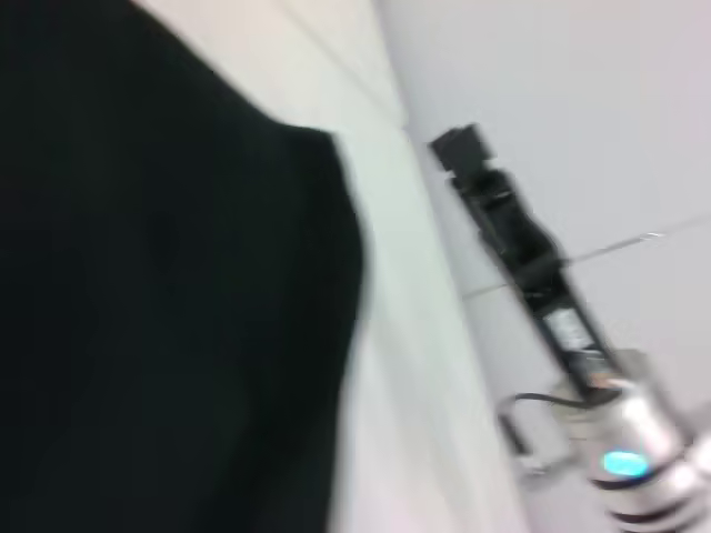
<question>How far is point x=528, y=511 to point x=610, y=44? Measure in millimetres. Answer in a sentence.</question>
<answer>The straight-line distance between point x=528, y=511 and point x=610, y=44 is 454 millimetres.</answer>
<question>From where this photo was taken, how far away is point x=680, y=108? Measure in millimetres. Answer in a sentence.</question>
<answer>Along the camera's viewing axis, point x=680, y=108 is 644 millimetres out.</answer>
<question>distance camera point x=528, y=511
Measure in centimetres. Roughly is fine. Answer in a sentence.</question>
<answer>Point x=528, y=511 lies at roughly 63 centimetres from the camera.</answer>
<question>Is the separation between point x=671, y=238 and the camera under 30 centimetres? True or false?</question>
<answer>False.</answer>
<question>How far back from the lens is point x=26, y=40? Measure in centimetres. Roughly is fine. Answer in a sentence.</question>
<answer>The estimated depth of point x=26, y=40 from the camera is 20 centimetres.</answer>
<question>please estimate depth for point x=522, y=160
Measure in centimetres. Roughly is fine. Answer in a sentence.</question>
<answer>From the viewpoint of this photo, point x=522, y=160 is 70 centimetres away.</answer>
